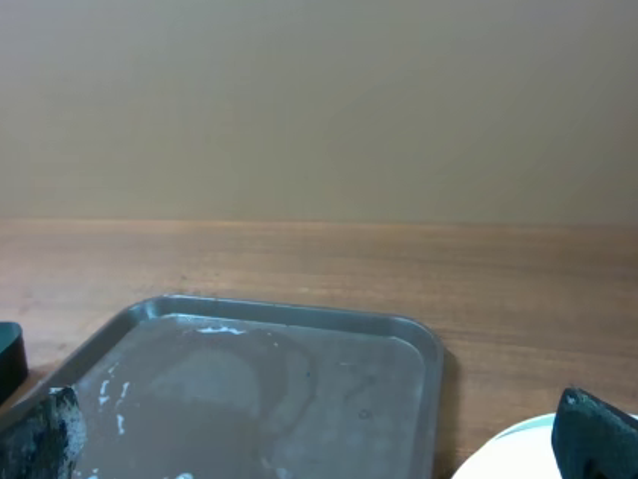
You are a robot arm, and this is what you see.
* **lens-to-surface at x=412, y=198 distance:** 60.9 cm
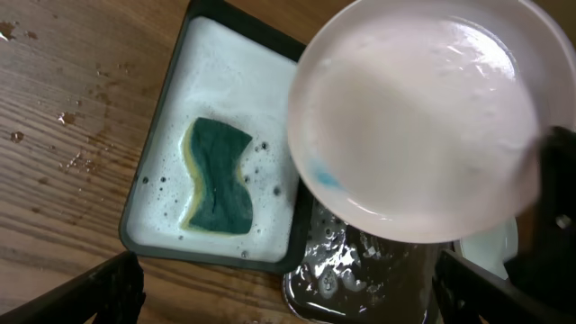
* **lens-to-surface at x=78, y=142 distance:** 26.7 cm
